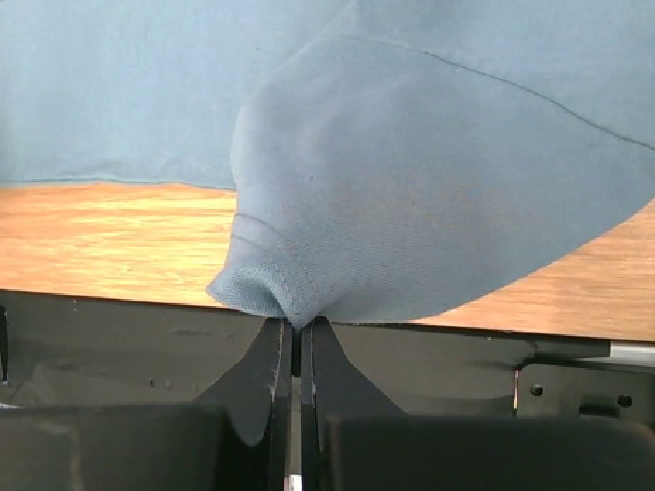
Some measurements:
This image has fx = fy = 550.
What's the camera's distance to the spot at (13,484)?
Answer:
3.1 cm.
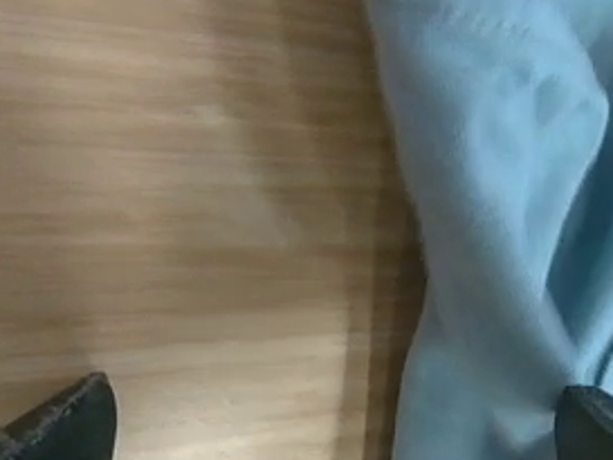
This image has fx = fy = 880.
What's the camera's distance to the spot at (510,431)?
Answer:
17.0 cm.
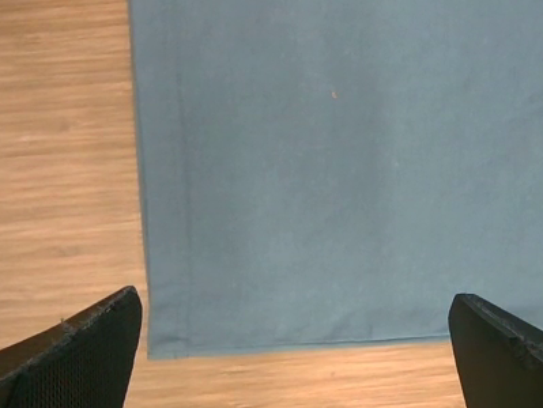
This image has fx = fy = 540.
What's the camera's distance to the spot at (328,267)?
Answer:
29.9 cm.
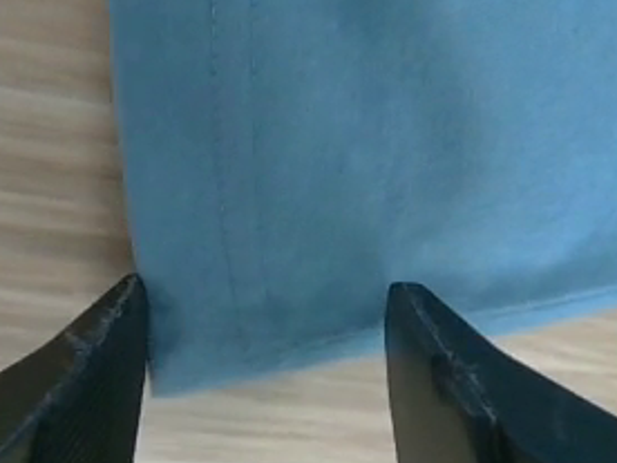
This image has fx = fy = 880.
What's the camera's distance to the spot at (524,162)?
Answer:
15.7 cm.
